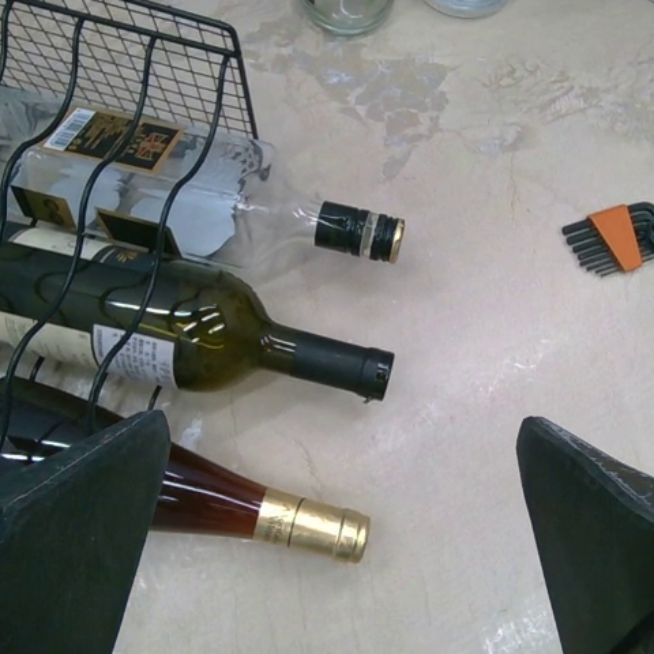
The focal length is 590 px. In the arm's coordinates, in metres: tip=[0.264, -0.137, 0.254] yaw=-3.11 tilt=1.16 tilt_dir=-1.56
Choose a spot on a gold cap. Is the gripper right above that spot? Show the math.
Gold cap: pixel (318, 527)
Where the gripper would land: (332, 487)
Offset right in the picture ≈ -0.008 m
Offset up in the picture ≈ -0.025 m
Picture right, in the arm's axes = (cos(yaw), sin(yaw)) = (cos(-3.11), sin(-3.11)) = (-1.000, -0.032)
Picture up, in the arm's axes = (-sin(yaw), cos(yaw)) = (0.032, -1.000)
Move = offset right · picture right + offset up · picture up = -0.008 · (-1.000, -0.032) + (-0.025) · (0.032, -1.000) = (0.007, 0.025) m
Target = tip + move = (0.264, -0.137) + (0.007, 0.025) = (0.271, -0.112) m
Distance to move = √(0.007² + 0.025²) = 0.026 m
Lined up (within 0.02 m)? 0.026 ≥ 0.02, so no
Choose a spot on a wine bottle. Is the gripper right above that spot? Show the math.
Wine bottle: pixel (209, 337)
Where the gripper would land: (332, 487)
Offset right in the picture ≈ -0.071 m
Offset up in the picture ≈ 0.073 m
Picture right, in the arm's axes = (cos(yaw), sin(yaw)) = (cos(-3.11), sin(-3.11)) = (-1.000, -0.032)
Picture up, in the arm's axes = (-sin(yaw), cos(yaw)) = (0.032, -1.000)
Move = offset right · picture right + offset up · picture up = -0.071 · (-1.000, -0.032) + 0.073 · (0.032, -1.000) = (0.073, -0.071) m
Target = tip + move = (0.264, -0.137) + (0.073, -0.071) = (0.337, -0.208) m
Distance to move = √(0.073² + (-0.071)²) = 0.102 m
Lined up (within 0.02 m)? 0.102 ≥ 0.02, so no
